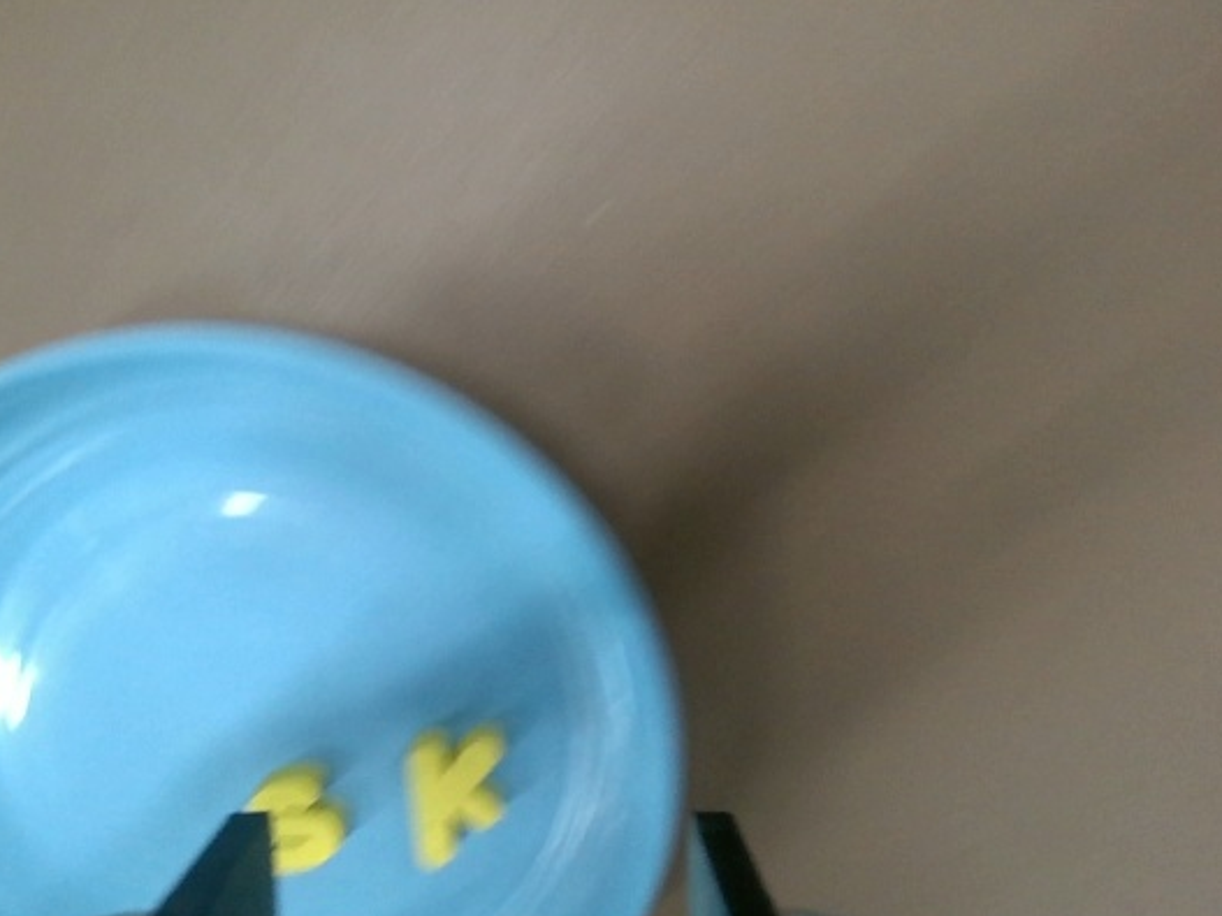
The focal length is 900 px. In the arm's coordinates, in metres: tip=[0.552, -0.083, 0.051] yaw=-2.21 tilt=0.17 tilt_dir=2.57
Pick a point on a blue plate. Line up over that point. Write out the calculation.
Blue plate: pixel (68, 541)
Where the gripper would land: (491, 714)
Error right in the image ≈ -0.094 m
Error up in the image ≈ 0.045 m
Image right, in the arm's axes = (cos(yaw), sin(yaw)) = (cos(-2.21), sin(-2.21)) = (-0.597, -0.803)
Image up, in the arm's axes = (-sin(yaw), cos(yaw)) = (0.803, -0.597)
Move = error right × image right + error up × image up = -0.094 × (-0.597, -0.803) + 0.045 × (0.803, -0.597) = (0.092, 0.049) m
Goal = tip + move = (0.552, -0.083) + (0.092, 0.049) = (0.644, -0.034) m
Length of the move = √(0.092² + 0.049²) = 0.104 m
Lined up to begin with (within 0.02 m)? 0.104 ≥ 0.02, so no
